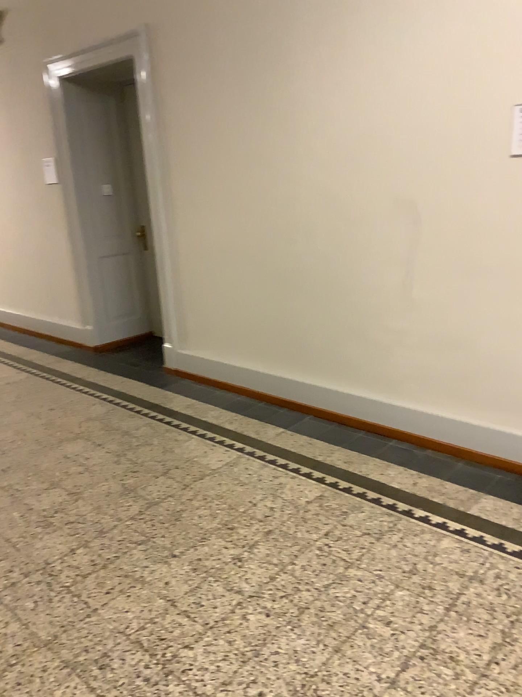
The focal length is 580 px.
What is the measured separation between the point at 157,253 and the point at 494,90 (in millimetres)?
2622

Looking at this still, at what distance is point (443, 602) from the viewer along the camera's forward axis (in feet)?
6.84

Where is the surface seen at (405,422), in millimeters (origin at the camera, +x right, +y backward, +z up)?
(828, -3281, -462)

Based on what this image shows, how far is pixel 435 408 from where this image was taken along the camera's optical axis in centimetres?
317

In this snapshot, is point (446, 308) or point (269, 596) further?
point (446, 308)

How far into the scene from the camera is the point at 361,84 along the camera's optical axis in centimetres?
300

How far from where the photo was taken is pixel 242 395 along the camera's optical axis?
4086 mm

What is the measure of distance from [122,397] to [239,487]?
1587 mm

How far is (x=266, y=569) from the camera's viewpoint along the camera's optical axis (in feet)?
7.58

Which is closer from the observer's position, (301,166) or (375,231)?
(375,231)

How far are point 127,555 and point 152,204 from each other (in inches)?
105

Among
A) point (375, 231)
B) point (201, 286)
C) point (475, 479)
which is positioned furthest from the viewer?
point (201, 286)

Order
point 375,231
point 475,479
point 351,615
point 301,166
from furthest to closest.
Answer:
1. point 301,166
2. point 375,231
3. point 475,479
4. point 351,615

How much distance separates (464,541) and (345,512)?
53 cm

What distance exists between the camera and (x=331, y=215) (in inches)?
131

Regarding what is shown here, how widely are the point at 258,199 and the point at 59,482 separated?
2.05 meters

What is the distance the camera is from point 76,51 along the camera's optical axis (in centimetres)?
446

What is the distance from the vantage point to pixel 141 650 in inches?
76.4

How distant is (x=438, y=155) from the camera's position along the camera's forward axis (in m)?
2.82

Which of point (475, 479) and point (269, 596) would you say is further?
point (475, 479)

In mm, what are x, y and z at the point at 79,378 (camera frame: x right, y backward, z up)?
(-1452, -4617, -301)

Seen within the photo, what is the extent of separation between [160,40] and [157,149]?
72 centimetres

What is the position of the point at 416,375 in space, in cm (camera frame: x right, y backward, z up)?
(87, -320, -19)
